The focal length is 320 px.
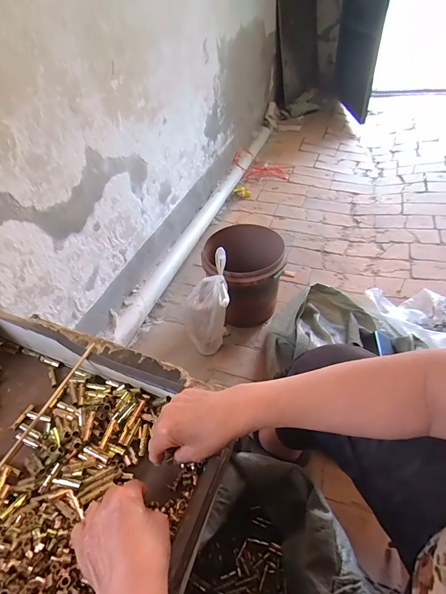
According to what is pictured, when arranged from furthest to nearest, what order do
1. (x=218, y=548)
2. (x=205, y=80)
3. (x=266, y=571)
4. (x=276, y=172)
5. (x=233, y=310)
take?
(x=276, y=172) → (x=205, y=80) → (x=233, y=310) → (x=218, y=548) → (x=266, y=571)

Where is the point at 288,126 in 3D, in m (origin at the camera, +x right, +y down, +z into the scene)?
(0.445, -1.155, 2.190)

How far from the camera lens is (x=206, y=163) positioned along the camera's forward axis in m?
1.51

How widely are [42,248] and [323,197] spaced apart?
4.606ft

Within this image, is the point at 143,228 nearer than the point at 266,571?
No

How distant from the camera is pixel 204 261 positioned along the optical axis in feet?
3.17

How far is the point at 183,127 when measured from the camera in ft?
4.00

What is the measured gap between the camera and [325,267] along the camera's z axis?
51.91 inches

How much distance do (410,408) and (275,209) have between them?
1404mm

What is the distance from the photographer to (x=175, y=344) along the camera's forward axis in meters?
1.04

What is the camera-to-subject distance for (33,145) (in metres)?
0.67

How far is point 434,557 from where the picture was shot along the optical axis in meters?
0.32

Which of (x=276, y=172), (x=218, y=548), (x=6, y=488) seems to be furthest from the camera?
(x=276, y=172)

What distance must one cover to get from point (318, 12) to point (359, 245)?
92.2 cm

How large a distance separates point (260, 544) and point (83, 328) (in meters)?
0.70

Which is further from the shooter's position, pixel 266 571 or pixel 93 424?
pixel 266 571

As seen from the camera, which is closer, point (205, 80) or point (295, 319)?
point (295, 319)

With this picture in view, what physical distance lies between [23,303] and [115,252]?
340 millimetres

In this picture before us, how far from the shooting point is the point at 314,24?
1385 millimetres

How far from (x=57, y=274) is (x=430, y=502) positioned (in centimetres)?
84.0

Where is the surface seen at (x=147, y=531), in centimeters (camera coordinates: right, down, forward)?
(-6.9, 21.3, 29.4)

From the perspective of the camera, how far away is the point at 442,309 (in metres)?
0.99

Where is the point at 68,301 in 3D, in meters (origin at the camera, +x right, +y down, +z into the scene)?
(-0.413, 0.012, 0.865)
